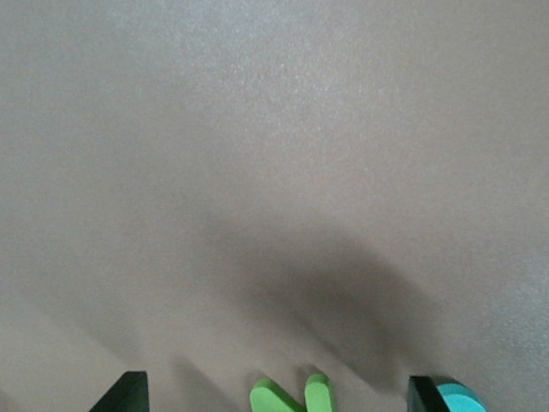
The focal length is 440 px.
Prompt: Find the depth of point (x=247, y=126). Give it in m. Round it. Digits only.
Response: 0.16

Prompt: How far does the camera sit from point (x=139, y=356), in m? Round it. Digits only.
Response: 0.17

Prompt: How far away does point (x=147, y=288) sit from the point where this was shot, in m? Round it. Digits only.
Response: 0.17

